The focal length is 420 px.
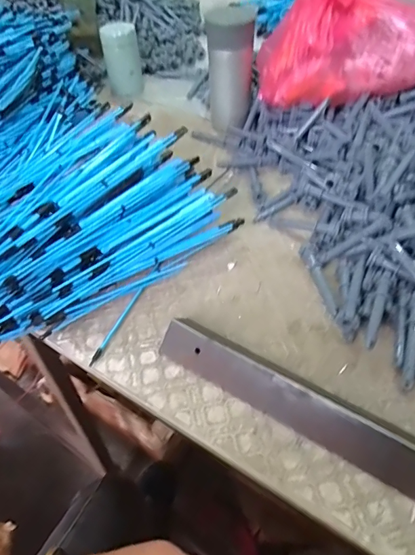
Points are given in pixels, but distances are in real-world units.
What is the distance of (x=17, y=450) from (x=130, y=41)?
3.300ft

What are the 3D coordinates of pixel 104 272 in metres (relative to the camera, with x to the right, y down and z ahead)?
(-0.106, -0.005, 0.439)

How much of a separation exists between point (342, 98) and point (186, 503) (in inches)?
36.00

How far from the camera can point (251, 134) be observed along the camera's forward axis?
667mm

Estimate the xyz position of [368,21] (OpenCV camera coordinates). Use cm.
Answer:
(21.9, -34.7, 56.8)

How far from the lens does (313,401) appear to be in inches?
13.99

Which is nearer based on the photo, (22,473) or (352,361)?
(352,361)

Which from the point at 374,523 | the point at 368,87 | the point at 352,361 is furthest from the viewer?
the point at 368,87

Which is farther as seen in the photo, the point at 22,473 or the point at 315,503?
the point at 22,473

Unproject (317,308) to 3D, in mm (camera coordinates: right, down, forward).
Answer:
(116, 33, 447)

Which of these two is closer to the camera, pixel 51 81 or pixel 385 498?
pixel 385 498

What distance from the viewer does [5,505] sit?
1086 millimetres

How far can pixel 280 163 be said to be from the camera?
62.1 cm

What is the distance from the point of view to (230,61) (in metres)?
0.612

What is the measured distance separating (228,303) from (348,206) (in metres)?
0.196

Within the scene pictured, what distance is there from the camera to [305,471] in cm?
33.8

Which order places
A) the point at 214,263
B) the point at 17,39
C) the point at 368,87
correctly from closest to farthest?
the point at 214,263
the point at 368,87
the point at 17,39

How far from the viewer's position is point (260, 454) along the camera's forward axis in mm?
348

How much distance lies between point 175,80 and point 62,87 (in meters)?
0.241

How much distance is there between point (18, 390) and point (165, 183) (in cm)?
95.1

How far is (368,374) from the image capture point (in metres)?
0.394

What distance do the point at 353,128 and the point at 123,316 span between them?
0.393m

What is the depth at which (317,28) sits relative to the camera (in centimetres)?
53.8
